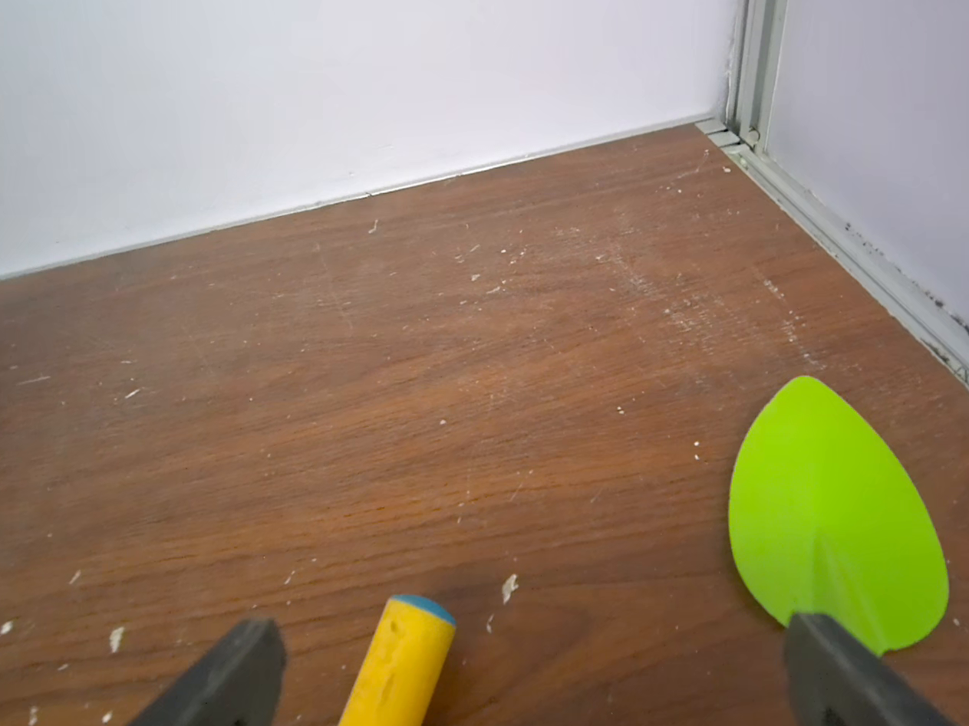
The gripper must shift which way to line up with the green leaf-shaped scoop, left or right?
My answer: right.
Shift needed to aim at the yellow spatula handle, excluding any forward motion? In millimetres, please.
40 millimetres to the left and 94 millimetres down to line up with the yellow spatula handle.
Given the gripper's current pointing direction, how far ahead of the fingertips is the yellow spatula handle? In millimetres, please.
Something like 46 millimetres.
